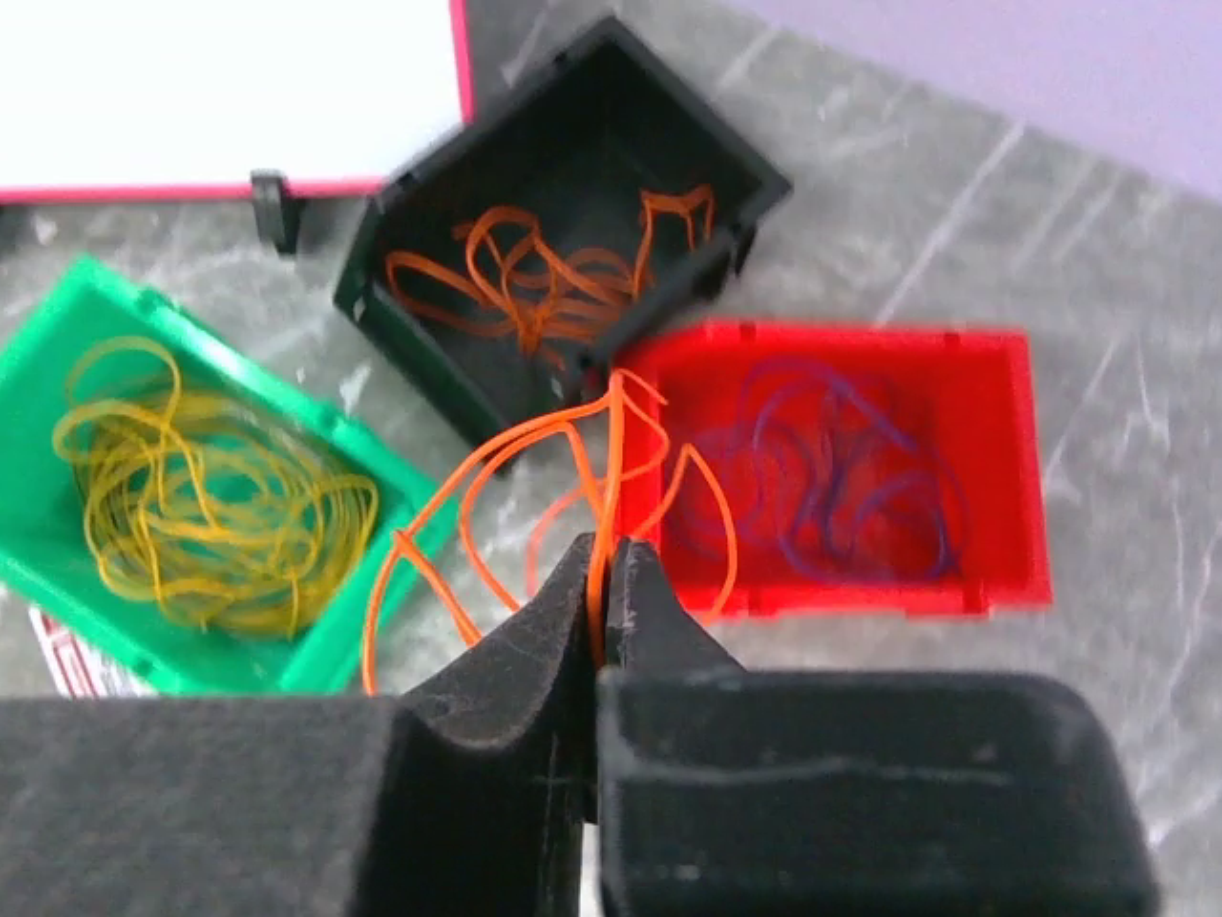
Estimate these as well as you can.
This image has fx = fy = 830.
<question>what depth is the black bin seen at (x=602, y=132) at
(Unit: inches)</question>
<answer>approximately 17.3 in</answer>
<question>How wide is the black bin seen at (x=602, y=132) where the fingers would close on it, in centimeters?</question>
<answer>approximately 11.9 cm</answer>
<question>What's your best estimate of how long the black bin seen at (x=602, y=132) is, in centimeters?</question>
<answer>approximately 18.3 cm</answer>
